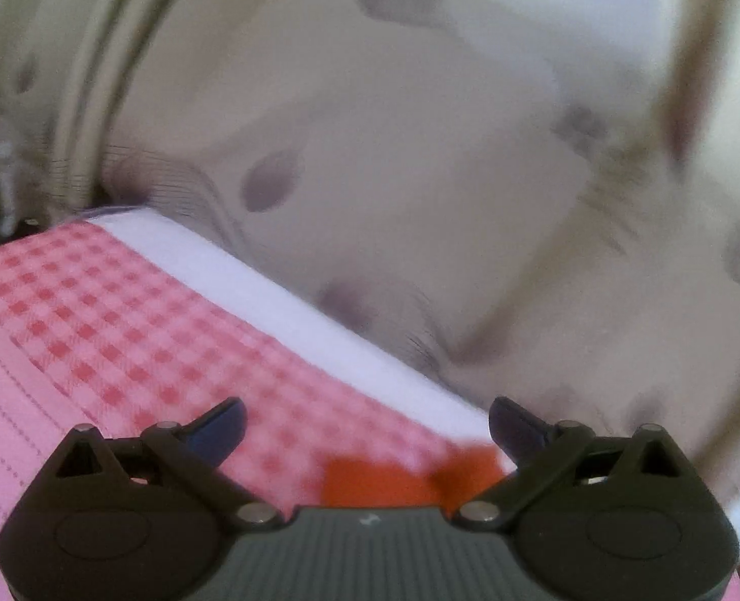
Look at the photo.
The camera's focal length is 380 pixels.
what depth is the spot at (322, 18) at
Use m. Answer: Approx. 0.289m
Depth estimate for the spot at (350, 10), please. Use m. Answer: Approx. 0.285m
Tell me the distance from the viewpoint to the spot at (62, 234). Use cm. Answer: Approx. 22.9cm
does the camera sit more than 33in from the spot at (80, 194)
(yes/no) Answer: No
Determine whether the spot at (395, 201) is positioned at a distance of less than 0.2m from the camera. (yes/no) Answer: No
